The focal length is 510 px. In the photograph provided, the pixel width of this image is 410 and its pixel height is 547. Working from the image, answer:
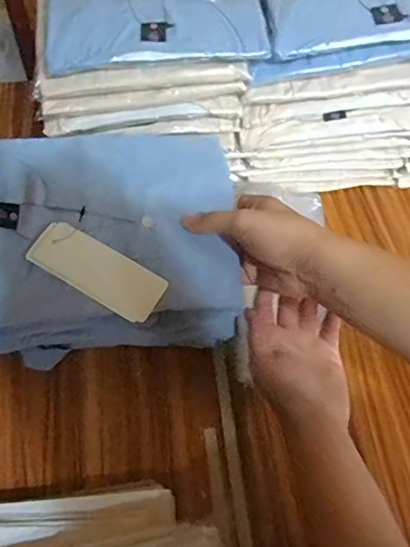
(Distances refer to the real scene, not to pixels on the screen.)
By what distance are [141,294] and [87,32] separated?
260 millimetres

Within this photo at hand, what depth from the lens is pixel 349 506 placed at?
1.390 ft

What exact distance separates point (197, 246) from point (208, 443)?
20.7cm

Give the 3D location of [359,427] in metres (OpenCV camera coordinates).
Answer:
(0.163, 0.162, 0.540)

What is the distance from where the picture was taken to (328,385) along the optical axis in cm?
46.8

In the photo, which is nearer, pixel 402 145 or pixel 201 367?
pixel 201 367

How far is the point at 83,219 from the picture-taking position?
469 millimetres

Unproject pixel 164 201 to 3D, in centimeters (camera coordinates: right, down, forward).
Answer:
(-3.9, -6.9, 48.7)

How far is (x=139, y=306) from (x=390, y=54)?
358 millimetres

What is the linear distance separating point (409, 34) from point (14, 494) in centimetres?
58.2

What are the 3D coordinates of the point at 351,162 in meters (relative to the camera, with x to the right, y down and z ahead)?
(0.185, -0.140, 0.655)

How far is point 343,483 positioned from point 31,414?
306 millimetres

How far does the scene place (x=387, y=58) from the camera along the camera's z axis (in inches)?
20.80

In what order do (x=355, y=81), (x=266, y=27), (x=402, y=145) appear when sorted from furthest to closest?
(x=402, y=145), (x=355, y=81), (x=266, y=27)

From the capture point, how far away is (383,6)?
20.18 inches

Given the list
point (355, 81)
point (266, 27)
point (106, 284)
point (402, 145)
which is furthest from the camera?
point (402, 145)

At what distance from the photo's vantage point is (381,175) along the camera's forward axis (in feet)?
2.21

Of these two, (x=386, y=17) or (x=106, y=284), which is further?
(x=386, y=17)

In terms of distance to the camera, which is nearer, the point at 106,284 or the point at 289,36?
the point at 106,284

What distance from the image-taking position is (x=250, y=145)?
59.1 cm

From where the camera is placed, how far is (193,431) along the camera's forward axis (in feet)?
1.72

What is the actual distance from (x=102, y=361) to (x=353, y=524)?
28.6 centimetres

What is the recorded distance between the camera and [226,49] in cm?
48.9
